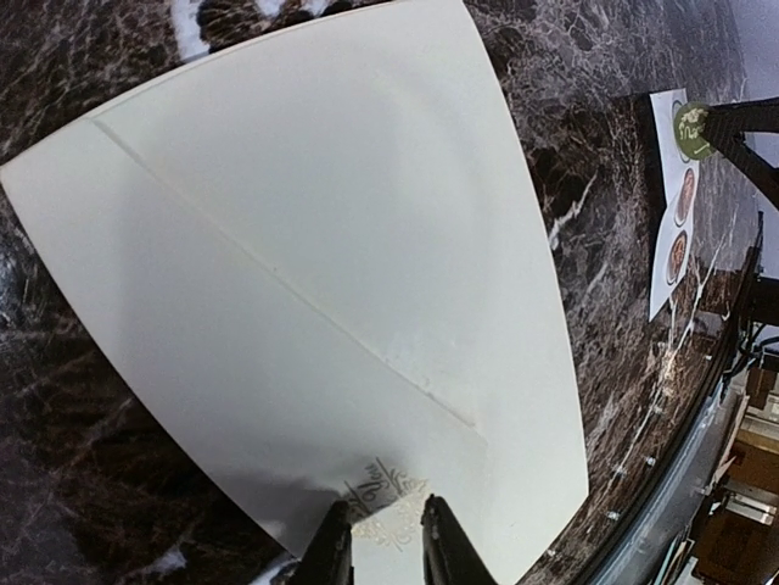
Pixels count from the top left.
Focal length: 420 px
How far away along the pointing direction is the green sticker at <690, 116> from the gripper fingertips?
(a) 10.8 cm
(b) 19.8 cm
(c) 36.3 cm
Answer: (a) 10.8 cm
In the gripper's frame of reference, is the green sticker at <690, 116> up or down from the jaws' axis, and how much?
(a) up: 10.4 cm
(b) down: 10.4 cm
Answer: (a) up: 10.4 cm
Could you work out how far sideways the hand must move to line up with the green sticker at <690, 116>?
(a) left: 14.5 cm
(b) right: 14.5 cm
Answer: (b) right: 14.5 cm
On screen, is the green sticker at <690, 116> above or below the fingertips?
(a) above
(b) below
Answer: (a) above
